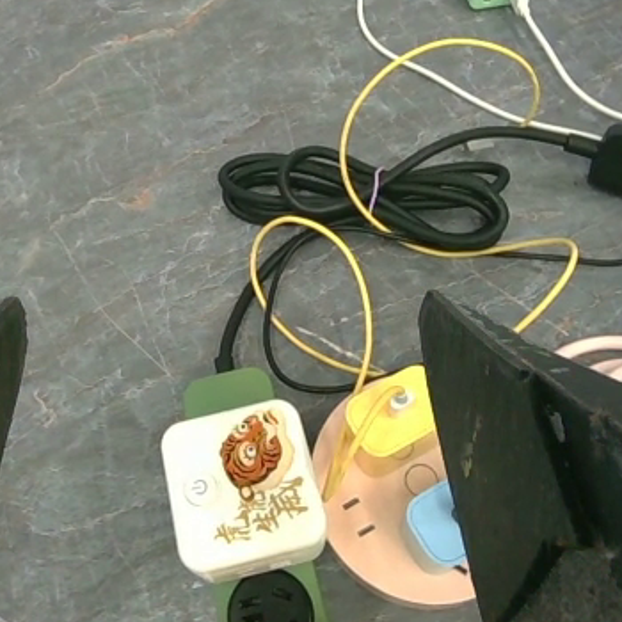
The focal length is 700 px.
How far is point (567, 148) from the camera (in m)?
0.401
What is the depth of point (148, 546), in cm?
34.3
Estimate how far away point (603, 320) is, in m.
0.368
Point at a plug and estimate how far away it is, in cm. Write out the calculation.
Pixel: (269, 606)
Endpoints: (228, 611), (313, 611)
Size in pixels = 313 - 228 = 85 px
Real size ≈ 3.6 cm
Distance = focal length · real size / size in pixels = 700 · 3.6 / 85 = 29.6 cm
